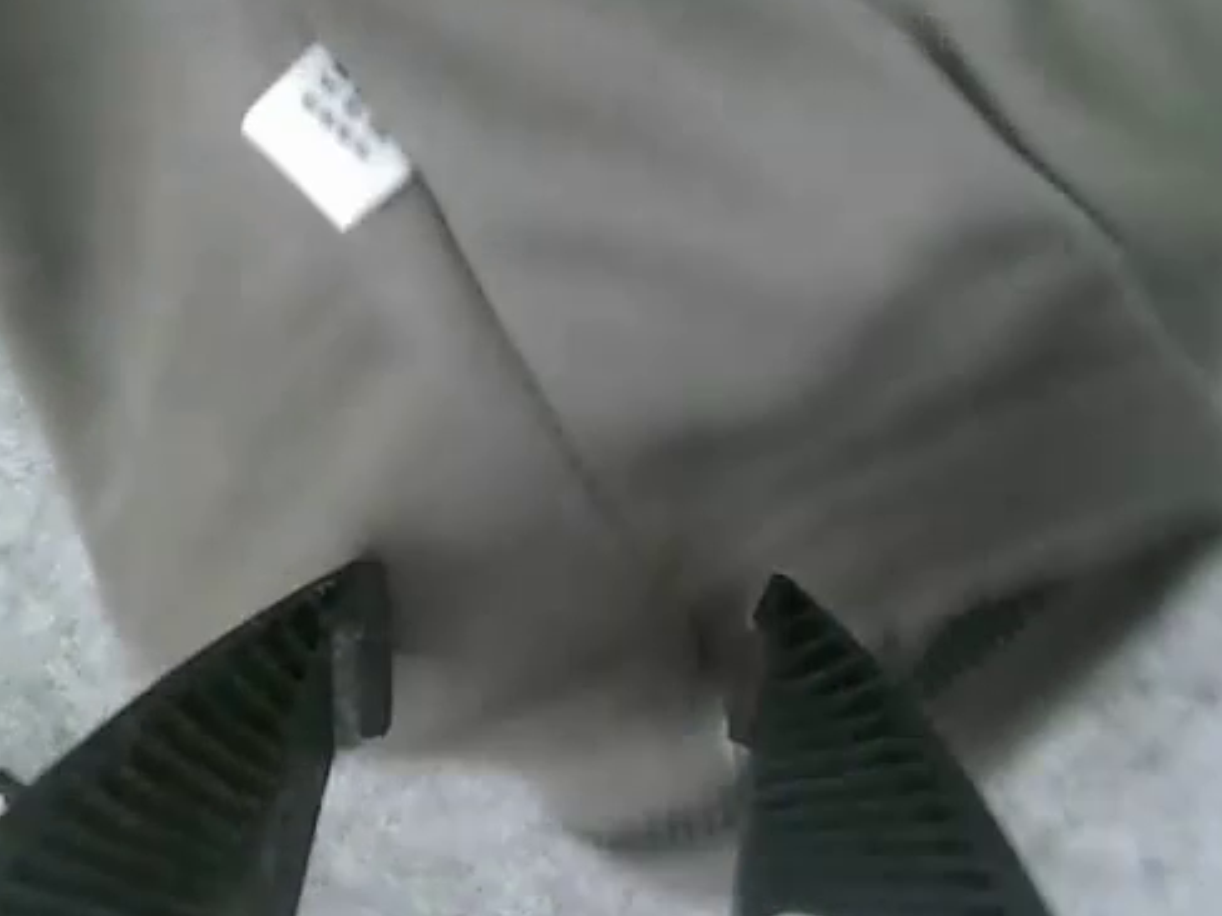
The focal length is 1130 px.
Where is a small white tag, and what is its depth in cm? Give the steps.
Position in the image: (322, 136)
Endpoints: (276, 83), (390, 196)
Span in pixels = sqrt((390 - 276)^2 + (196 - 83)^2) = 161 px
Actual span: about 2.0 cm
Distance = focal length * actual span / span in pixels = 1130 * 2.0 / 161 = 14.0 cm
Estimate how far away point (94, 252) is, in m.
0.157
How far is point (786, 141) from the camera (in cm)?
13.4
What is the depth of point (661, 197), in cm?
13.9
